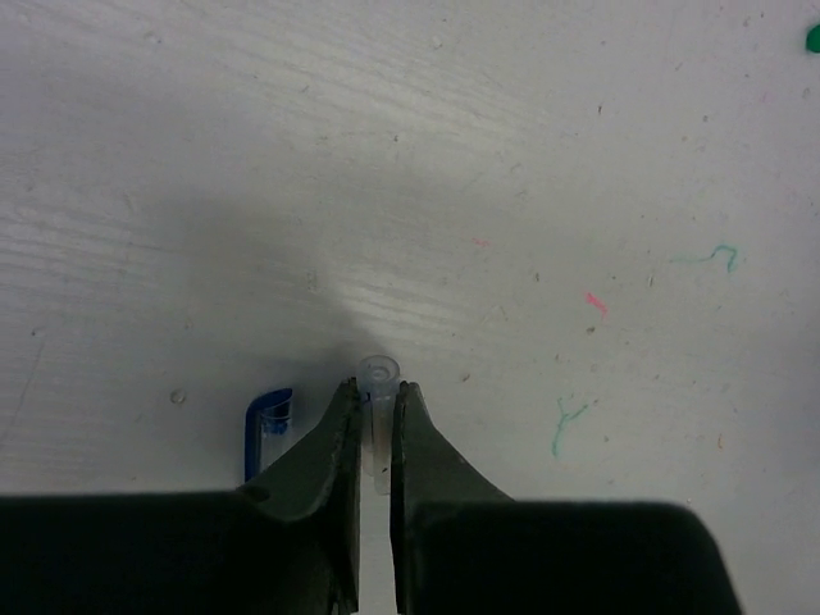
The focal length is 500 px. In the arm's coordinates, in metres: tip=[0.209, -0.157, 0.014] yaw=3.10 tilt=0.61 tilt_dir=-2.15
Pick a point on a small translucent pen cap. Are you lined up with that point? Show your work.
Small translucent pen cap: pixel (377, 374)
Spot straight below the gripper: (383, 383)
Error right in the picture ≈ -0.003 m
Error up in the picture ≈ 0.006 m
Picture right, in the arm's axes = (cos(yaw), sin(yaw)) = (cos(3.10), sin(3.10)) = (-0.999, 0.042)
Picture up, in the arm's axes = (-sin(yaw), cos(yaw)) = (-0.042, -0.999)
Move = error right × picture right + error up × picture up = -0.003 × (-0.999, 0.042) + 0.006 × (-0.042, -0.999) = (0.003, -0.006) m
Goal = tip + move = (0.209, -0.157) + (0.003, -0.006) = (0.212, -0.163) m
Distance to move = √(0.003² + (-0.006)²) = 0.007 m
Lined up (within 0.02 m)? 0.007 < 0.02, so yes
